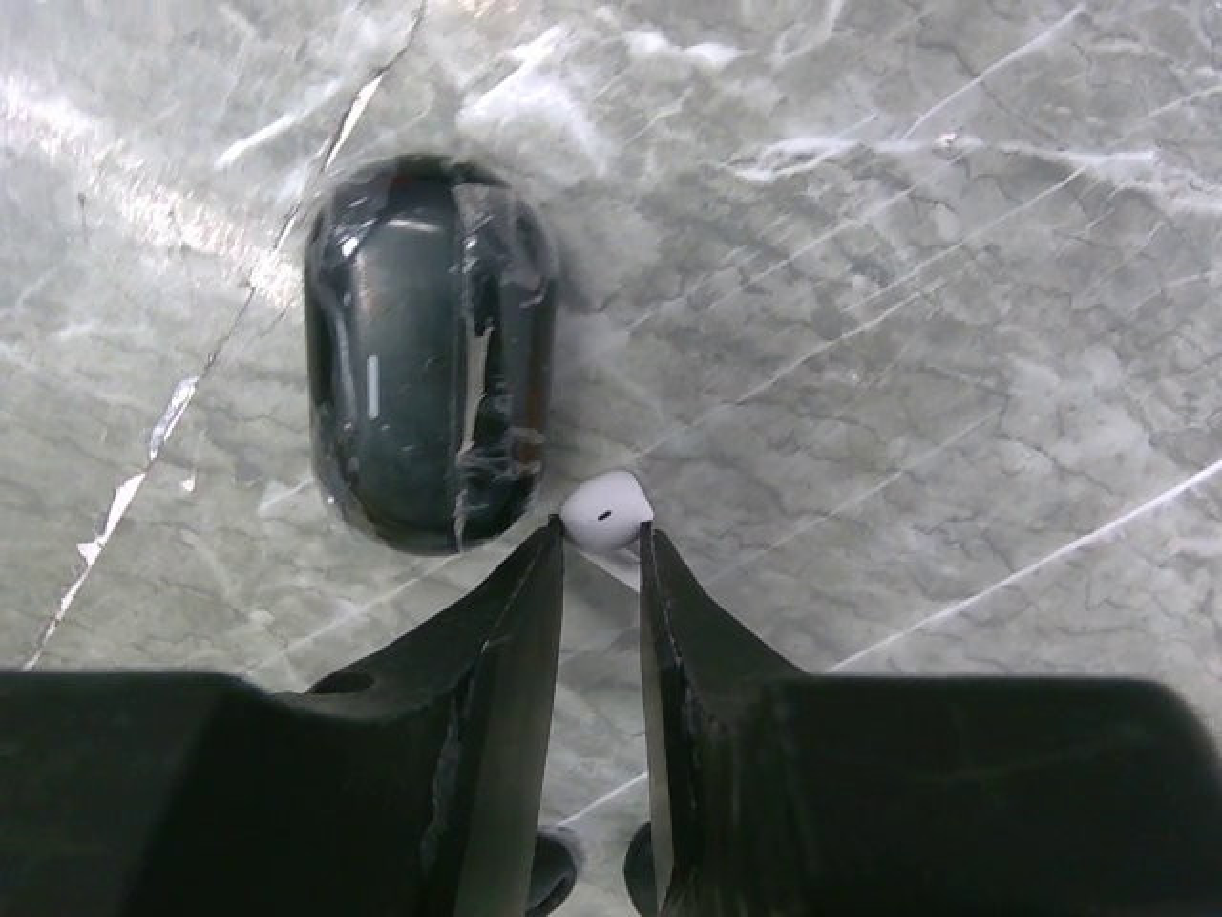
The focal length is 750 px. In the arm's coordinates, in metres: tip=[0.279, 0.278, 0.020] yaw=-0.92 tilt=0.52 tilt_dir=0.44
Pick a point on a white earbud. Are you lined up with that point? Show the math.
White earbud: pixel (604, 514)
Spot straight below the gripper: (597, 541)
Gap right in the picture ≈ 0.001 m
Gap up in the picture ≈ 0.007 m
Picture right, in the arm's axes = (cos(yaw), sin(yaw)) = (cos(-0.92), sin(-0.92)) = (0.606, -0.796)
Picture up, in the arm's axes = (-sin(yaw), cos(yaw)) = (0.796, 0.606)
Move = gap right × picture right + gap up × picture up = 0.001 × (0.606, -0.796) + 0.007 × (0.796, 0.606) = (0.006, 0.003) m
Goal = tip + move = (0.279, 0.278) + (0.006, 0.003) = (0.285, 0.281) m
Distance to move = √(0.006² + 0.003²) = 0.007 m
Lined up (within 0.02 m)? 0.007 < 0.02, so yes
